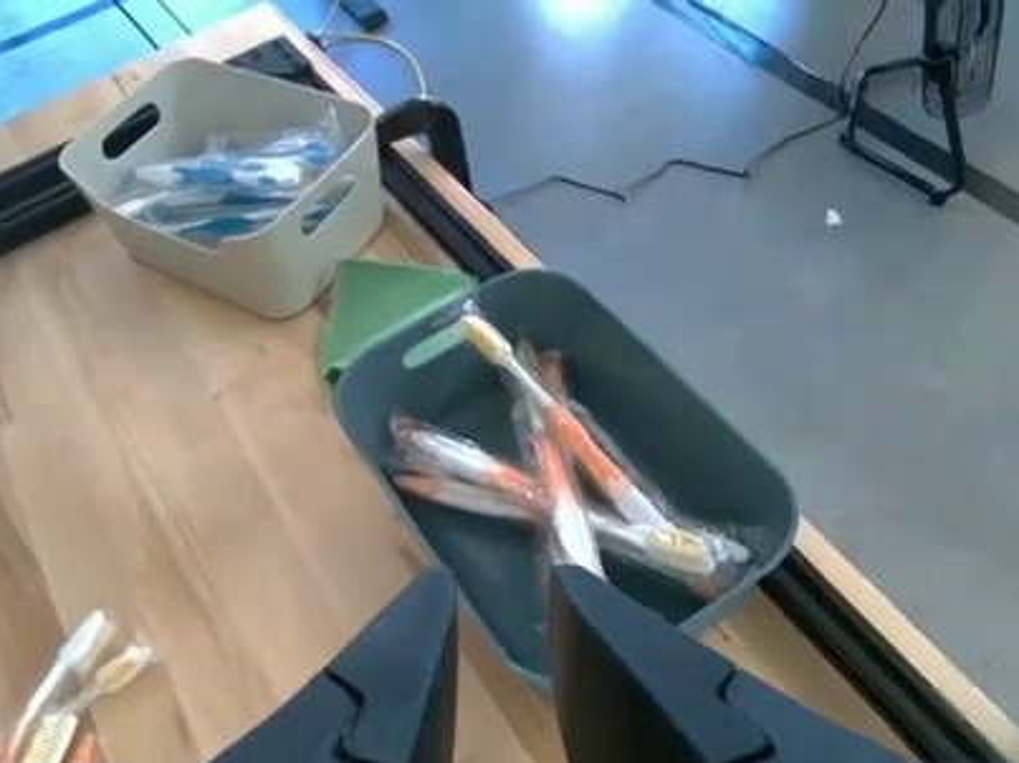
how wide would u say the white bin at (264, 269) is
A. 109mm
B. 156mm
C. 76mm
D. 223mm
B
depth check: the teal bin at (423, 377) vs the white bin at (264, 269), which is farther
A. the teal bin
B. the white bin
B
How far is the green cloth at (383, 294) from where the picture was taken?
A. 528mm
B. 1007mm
A
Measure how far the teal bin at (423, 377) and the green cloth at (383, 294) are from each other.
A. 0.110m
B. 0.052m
A
